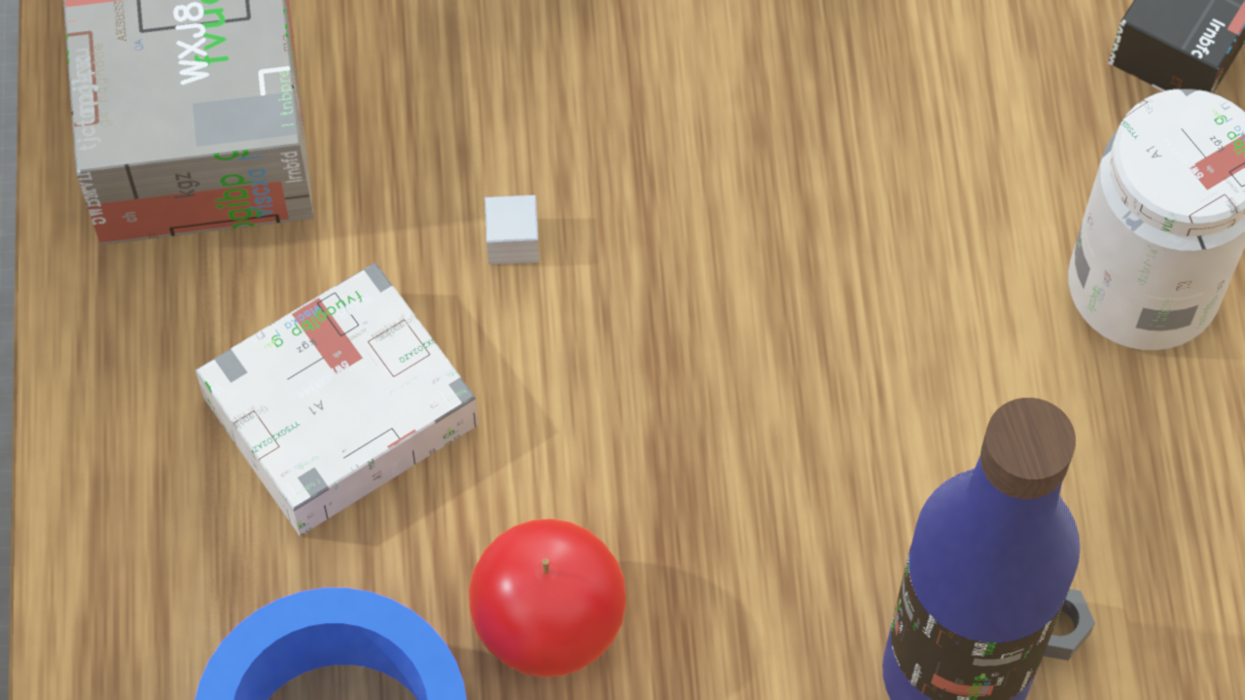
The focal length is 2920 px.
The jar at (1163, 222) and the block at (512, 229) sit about 0.28 m from each other.
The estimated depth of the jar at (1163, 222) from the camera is 1.15 m.
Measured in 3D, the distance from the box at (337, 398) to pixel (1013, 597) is 0.31 m.
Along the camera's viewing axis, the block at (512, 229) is 1.24 m out.
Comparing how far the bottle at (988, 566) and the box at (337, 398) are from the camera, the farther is the box.
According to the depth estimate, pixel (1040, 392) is 1.24 m from the camera.
